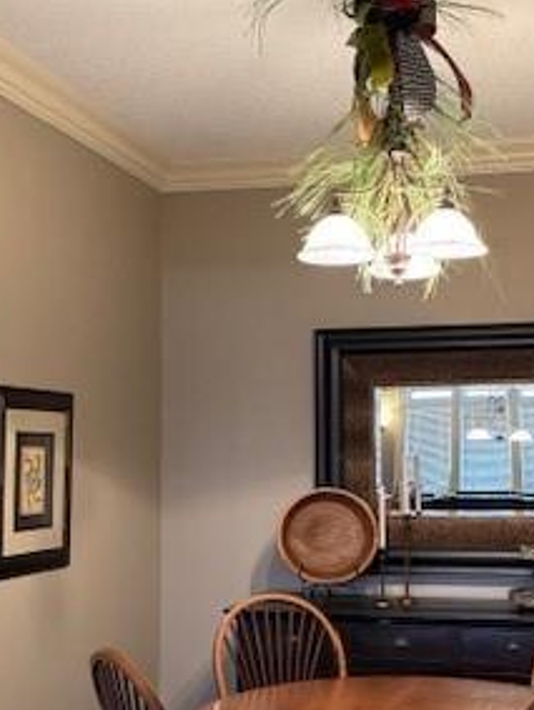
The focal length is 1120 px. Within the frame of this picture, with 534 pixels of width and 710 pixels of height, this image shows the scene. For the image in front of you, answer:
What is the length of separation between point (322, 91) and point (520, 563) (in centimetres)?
205

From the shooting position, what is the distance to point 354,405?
15.9 feet

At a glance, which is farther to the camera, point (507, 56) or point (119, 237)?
point (119, 237)

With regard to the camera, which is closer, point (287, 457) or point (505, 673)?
point (505, 673)

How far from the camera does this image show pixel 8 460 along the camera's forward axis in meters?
3.84

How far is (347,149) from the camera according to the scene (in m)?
4.31

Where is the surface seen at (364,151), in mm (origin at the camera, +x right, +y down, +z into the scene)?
(277, -566, 3178)

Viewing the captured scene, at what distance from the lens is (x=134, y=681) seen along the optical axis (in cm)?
253

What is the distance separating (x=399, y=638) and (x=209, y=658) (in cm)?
107

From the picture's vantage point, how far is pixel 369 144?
3.13 meters

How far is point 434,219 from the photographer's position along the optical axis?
2.90 meters

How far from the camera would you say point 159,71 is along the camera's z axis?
397 centimetres

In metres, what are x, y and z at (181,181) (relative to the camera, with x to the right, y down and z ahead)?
(-0.38, -0.77, 5.18)

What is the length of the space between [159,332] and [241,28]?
6.12ft

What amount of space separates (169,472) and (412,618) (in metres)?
1.42

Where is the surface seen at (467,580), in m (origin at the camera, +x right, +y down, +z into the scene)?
(0.85, 0.95, 4.63)

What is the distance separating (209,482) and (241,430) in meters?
0.28

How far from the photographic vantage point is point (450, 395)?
15.5ft

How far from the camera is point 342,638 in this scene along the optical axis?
4250 millimetres

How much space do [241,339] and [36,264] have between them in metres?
1.23

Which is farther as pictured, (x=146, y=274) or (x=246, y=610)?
(x=146, y=274)
